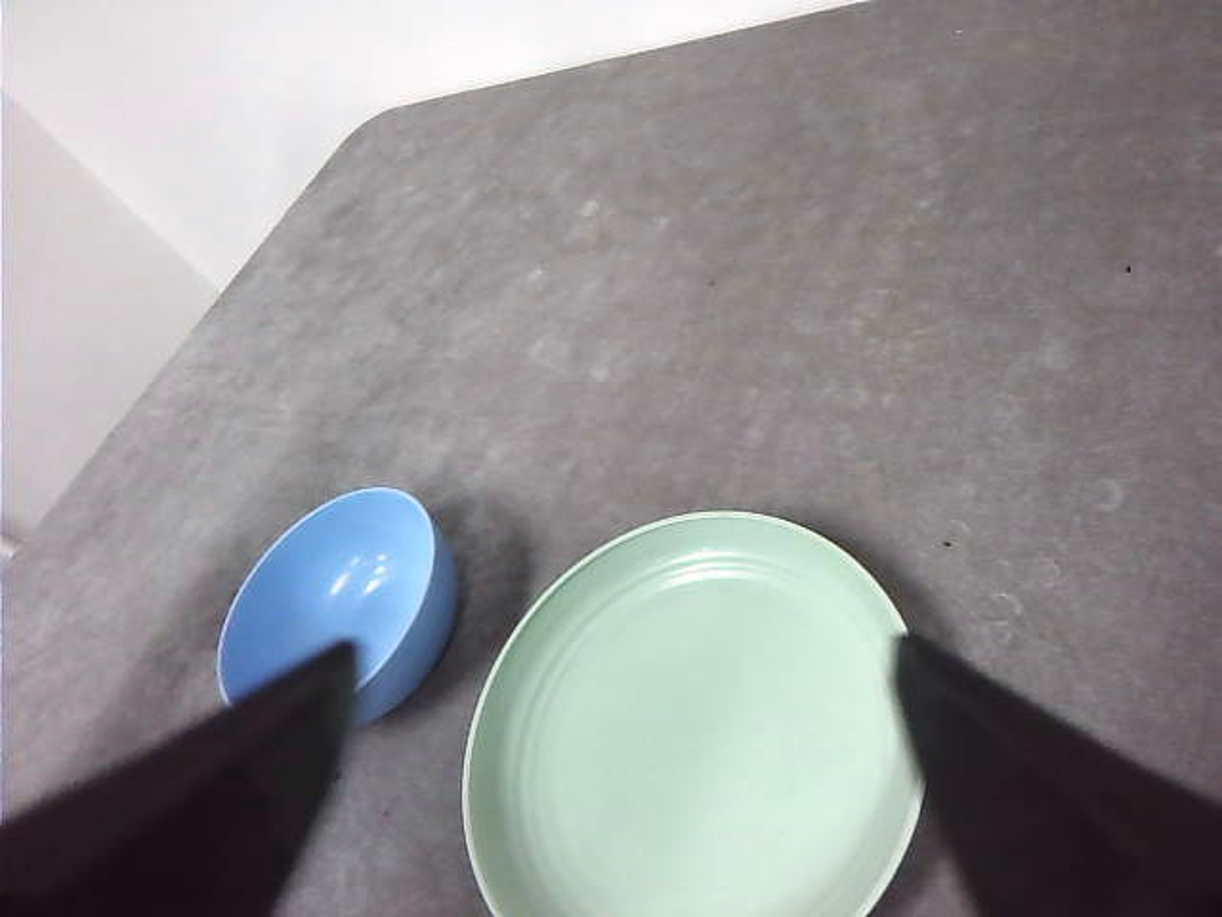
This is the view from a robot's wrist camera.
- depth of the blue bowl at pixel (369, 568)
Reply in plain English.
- Relative to the camera, the blue bowl at pixel (369, 568) sits at a depth of 0.500 metres.
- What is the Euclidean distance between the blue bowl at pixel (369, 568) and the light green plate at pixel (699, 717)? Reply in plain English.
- The light green plate at pixel (699, 717) lies at a distance from the blue bowl at pixel (369, 568) of about 0.230 metres.
